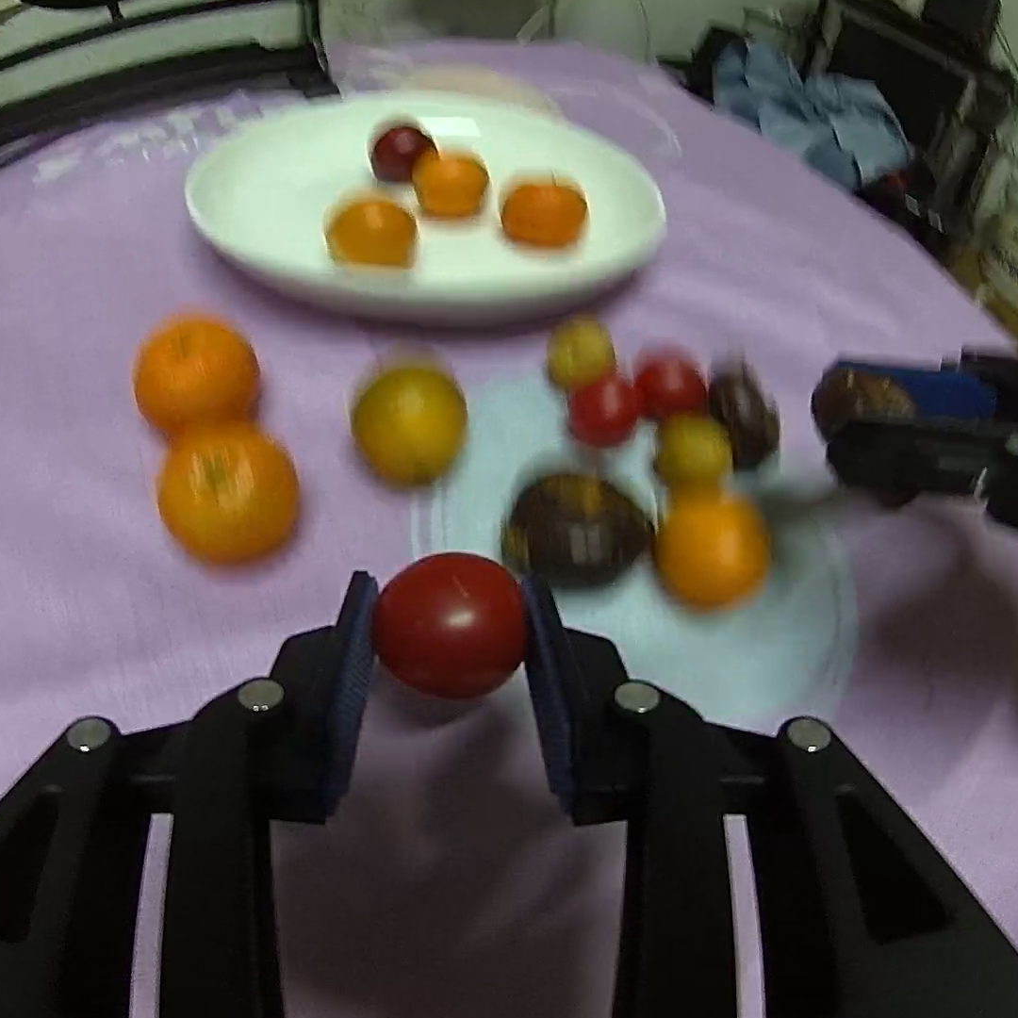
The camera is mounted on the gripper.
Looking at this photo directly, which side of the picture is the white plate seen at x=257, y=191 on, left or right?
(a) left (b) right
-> (a)
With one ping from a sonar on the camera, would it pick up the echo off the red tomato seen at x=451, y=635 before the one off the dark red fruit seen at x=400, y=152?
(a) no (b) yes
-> (b)
